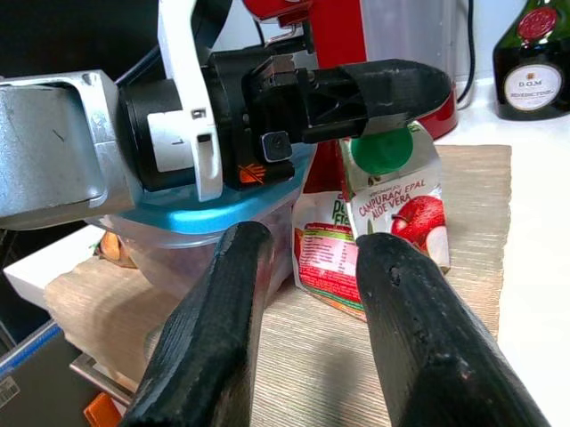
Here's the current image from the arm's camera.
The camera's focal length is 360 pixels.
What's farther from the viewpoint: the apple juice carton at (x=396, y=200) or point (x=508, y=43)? Looks like point (x=508, y=43).
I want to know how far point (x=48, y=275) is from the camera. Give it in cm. Close to 34.4cm.
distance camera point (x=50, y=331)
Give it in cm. Point (x=50, y=331) sits about 40.5cm away.
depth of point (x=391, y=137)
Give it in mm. I'd estimate 176mm.
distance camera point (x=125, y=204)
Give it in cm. About 14.0cm from the camera.
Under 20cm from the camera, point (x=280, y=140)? Yes.
